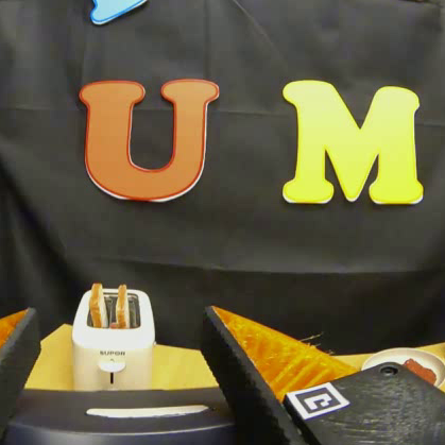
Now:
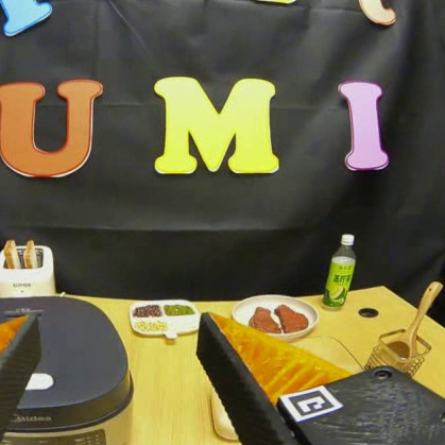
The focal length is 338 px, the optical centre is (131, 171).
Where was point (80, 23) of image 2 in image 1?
[186, 11]
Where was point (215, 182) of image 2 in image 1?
[350, 213]
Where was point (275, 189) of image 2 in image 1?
[415, 223]
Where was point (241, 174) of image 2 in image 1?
[382, 205]
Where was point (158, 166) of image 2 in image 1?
[287, 192]
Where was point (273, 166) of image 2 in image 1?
[417, 195]
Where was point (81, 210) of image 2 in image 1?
[185, 244]
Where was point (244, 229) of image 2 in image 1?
[380, 273]
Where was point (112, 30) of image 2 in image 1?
[226, 20]
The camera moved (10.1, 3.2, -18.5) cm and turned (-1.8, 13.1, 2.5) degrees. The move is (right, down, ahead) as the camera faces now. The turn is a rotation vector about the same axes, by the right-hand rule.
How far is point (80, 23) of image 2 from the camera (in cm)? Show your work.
Same point in image 1: (186, 11)
Lens distortion: too large to triangulate
Depth ≈ 89.7 cm
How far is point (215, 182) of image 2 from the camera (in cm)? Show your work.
Same point in image 1: (350, 213)
Lens distortion: too large to triangulate
Depth ≈ 85.9 cm
